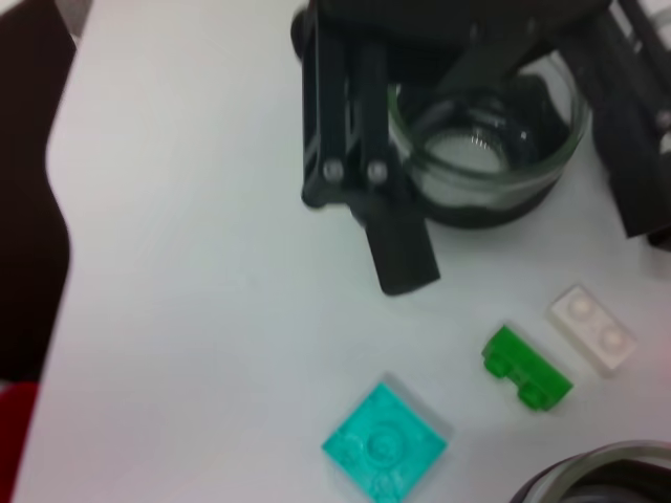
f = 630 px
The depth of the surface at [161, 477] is 22.6 centimetres.
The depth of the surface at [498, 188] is 22.4 centimetres.
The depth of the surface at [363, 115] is 15.2 centimetres.
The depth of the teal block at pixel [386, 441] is 22.2 centimetres.
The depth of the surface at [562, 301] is 24.6 centimetres.
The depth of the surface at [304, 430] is 23.2 centimetres.
